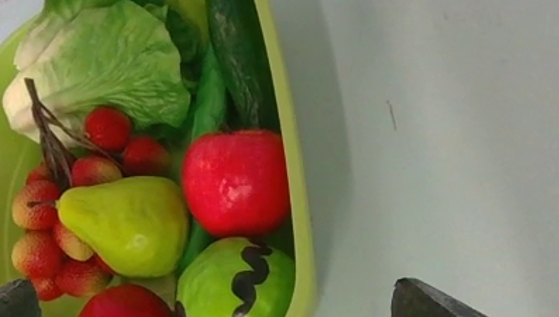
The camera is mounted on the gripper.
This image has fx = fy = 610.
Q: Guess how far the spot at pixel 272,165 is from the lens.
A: approximately 375 mm
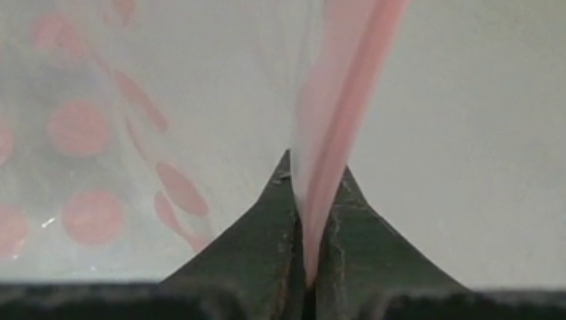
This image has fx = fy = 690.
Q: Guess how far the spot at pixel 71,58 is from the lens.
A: approximately 310 mm
